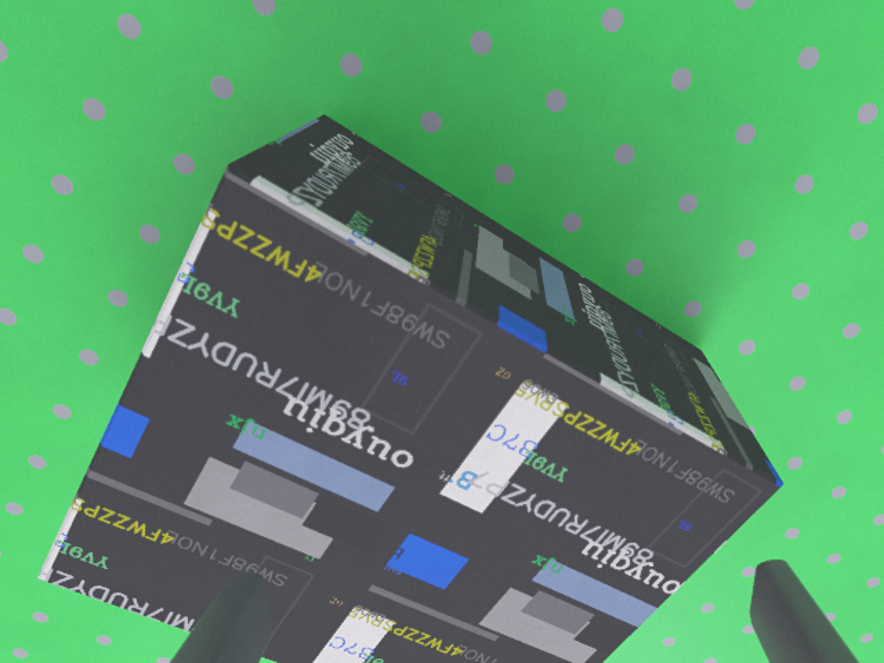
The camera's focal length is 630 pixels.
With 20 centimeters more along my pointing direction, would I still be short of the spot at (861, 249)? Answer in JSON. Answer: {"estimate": false}
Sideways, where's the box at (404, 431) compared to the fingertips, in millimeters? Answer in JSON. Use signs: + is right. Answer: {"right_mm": -22}
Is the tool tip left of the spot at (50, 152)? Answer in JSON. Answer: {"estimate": false}
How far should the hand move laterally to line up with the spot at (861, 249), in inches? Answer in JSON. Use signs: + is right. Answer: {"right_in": 4.1}
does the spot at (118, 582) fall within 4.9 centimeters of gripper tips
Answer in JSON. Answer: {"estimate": false}
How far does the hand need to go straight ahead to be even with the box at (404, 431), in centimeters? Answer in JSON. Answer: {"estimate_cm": 2.6}
